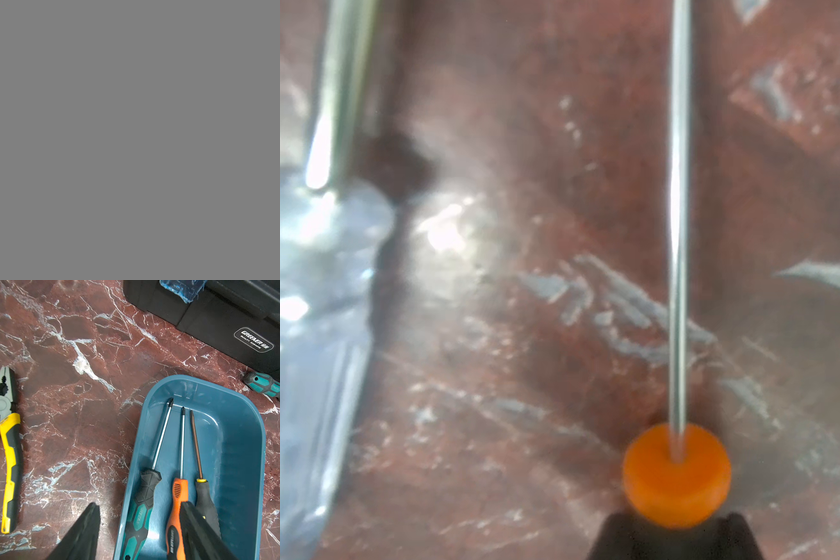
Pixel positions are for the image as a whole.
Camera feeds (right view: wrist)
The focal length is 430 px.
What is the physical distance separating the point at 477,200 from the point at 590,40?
0.088 ft

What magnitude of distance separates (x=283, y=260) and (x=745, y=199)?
6.4cm

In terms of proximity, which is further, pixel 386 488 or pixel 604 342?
pixel 386 488

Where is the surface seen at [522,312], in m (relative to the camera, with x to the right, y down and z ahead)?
(-0.005, 0.005, 0.078)

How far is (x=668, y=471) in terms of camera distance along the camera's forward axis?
0.079 metres

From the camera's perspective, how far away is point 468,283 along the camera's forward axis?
3.00 inches

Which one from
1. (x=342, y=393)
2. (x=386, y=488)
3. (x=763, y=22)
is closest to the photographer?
(x=763, y=22)

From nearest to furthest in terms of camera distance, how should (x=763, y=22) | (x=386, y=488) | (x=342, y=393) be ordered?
(x=763, y=22), (x=342, y=393), (x=386, y=488)

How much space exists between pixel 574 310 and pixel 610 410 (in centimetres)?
2.3

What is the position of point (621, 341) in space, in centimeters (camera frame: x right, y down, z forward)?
(1.2, 1.0, 7.8)

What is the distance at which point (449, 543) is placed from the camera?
0.357 feet

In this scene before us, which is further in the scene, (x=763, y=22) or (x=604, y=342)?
(x=604, y=342)

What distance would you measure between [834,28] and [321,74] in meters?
0.066

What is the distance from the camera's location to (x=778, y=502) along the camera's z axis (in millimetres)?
94

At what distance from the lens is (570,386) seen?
3.31 inches

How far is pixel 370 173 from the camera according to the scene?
7.0 cm

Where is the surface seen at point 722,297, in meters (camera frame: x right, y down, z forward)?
(0.028, 0.003, 0.072)

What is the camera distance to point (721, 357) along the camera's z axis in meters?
0.077

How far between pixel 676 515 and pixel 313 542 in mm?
68

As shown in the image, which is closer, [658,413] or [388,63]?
[388,63]

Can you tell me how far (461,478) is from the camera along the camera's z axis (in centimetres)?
9.8

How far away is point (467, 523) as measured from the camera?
105 millimetres
